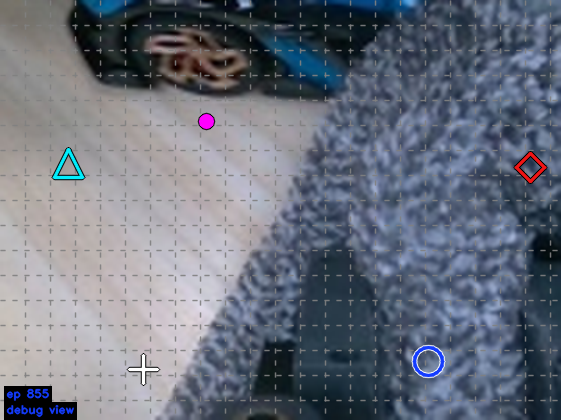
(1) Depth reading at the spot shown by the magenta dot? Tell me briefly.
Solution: Roughly 5.4 inches from the viewpoint.
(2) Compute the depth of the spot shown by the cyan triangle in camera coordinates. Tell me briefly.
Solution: Approximately 5.4 inches.
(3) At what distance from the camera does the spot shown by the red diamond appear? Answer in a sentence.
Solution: The spot shown by the red diamond sits about 3.1 inches away.
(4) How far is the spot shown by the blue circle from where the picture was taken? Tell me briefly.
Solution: Roughly 3.0 inches from the viewpoint.
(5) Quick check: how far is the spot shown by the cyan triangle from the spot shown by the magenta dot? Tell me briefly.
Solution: 1.0 inches or so.
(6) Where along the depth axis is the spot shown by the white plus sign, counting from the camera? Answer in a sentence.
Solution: It's 4.8 inches away.
